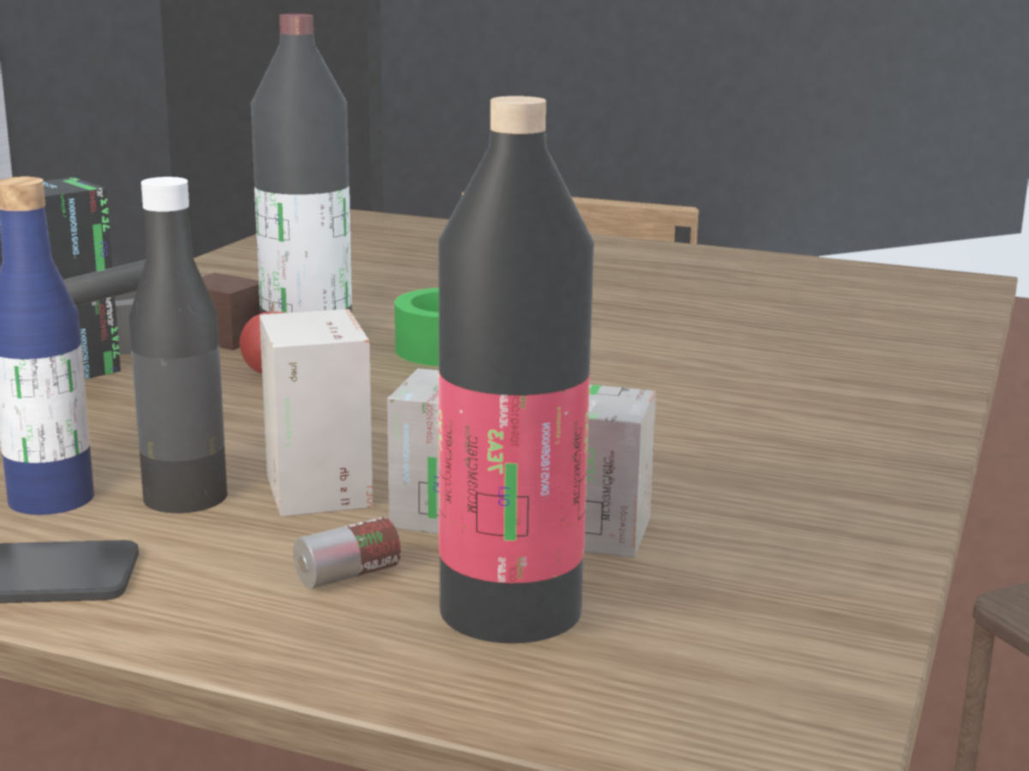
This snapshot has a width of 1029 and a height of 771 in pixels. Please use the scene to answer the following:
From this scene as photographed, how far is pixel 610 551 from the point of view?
94.8cm

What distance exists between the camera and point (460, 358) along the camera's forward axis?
0.791 m

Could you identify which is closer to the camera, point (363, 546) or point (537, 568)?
point (537, 568)

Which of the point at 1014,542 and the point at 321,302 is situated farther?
the point at 1014,542

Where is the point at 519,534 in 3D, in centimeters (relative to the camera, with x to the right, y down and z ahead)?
(0.3, 8.5, 81.2)

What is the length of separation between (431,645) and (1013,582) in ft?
7.911

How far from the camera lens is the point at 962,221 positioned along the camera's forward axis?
593.5 cm

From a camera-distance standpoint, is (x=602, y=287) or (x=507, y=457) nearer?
(x=507, y=457)

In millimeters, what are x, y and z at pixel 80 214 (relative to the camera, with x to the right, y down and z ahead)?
(-377, -148, 1230)

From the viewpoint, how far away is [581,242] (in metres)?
0.779

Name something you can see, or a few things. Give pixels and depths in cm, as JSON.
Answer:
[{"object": "battery", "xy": [346, 552], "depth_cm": 89.2}, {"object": "box", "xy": [316, 411], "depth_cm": 98.2}]

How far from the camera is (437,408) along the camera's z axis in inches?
37.24

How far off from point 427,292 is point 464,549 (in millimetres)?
595

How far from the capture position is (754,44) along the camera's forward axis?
17.142 ft

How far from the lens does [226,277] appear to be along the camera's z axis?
140.0 centimetres

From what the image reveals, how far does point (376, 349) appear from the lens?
137.2 cm

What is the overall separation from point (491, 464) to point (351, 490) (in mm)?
234

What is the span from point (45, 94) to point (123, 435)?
336.3cm
